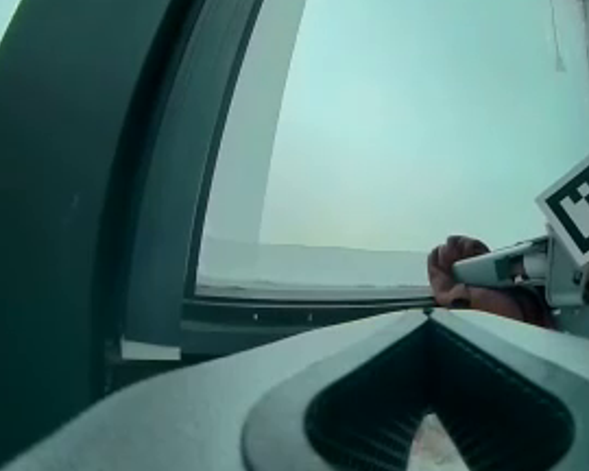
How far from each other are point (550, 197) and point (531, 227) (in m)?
0.28

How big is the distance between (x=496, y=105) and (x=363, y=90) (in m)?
0.23

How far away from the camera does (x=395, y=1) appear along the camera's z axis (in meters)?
0.32

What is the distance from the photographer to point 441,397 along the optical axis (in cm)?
9.8

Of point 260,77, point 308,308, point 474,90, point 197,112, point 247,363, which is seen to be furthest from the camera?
point 474,90

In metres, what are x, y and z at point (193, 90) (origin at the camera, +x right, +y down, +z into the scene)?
(-0.062, -0.079, 0.185)

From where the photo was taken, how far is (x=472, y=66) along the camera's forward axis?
1.185 ft

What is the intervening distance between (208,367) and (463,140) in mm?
387

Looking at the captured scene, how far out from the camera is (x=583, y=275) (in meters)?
0.18

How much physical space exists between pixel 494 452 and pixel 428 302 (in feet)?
0.79

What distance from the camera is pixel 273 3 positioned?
27.5cm

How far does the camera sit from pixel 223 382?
0.08 metres

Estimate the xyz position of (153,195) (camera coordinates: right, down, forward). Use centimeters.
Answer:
(-7.6, -1.9, 18.5)

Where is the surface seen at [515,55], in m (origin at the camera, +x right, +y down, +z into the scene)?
(0.345, -0.288, 0.392)

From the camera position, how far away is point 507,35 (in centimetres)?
38.4

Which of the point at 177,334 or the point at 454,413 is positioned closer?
the point at 454,413

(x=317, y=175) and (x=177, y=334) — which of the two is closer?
(x=177, y=334)

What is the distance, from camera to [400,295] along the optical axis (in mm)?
303

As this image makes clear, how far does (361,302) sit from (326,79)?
21.0 cm

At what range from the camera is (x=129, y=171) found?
17.5 centimetres

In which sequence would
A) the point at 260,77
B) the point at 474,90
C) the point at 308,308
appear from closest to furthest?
the point at 308,308
the point at 260,77
the point at 474,90

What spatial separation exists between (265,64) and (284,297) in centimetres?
20.1

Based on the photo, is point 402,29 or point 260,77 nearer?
point 260,77
